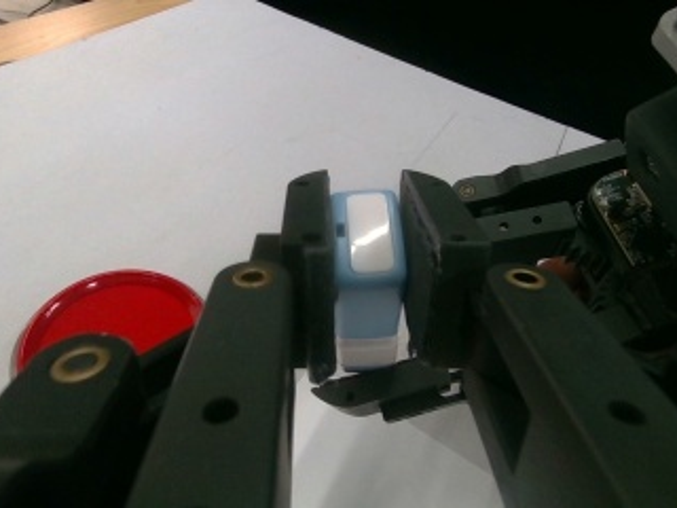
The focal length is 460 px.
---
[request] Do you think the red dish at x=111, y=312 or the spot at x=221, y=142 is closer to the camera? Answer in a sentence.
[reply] Pretty sure it's the red dish at x=111, y=312.
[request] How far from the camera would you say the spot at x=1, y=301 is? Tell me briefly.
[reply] Somewhere near 20.8cm.
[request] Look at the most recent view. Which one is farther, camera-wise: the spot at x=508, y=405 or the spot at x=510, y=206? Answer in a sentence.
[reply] The spot at x=510, y=206 is farther.
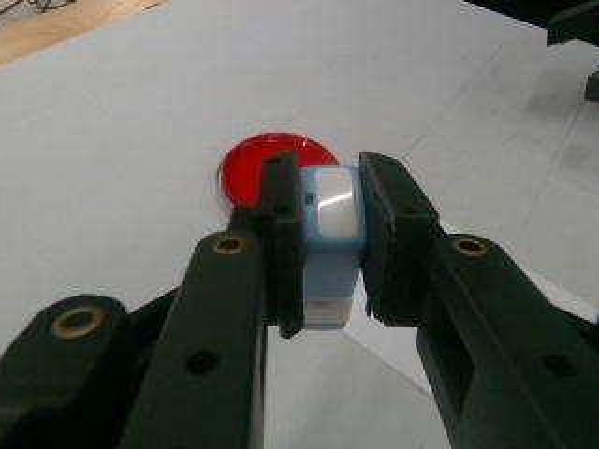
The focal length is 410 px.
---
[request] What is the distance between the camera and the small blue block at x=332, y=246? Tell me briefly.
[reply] About 10.0cm.
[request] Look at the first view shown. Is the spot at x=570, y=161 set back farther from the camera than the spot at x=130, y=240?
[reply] No
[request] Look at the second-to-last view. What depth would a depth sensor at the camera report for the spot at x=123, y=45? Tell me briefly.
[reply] Around 38.4cm.
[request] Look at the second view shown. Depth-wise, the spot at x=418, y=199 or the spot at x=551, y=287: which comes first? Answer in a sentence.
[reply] The spot at x=418, y=199 is closest.
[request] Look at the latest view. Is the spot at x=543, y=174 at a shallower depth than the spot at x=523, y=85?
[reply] Yes
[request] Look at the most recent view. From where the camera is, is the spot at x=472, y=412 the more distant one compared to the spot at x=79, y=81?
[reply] No
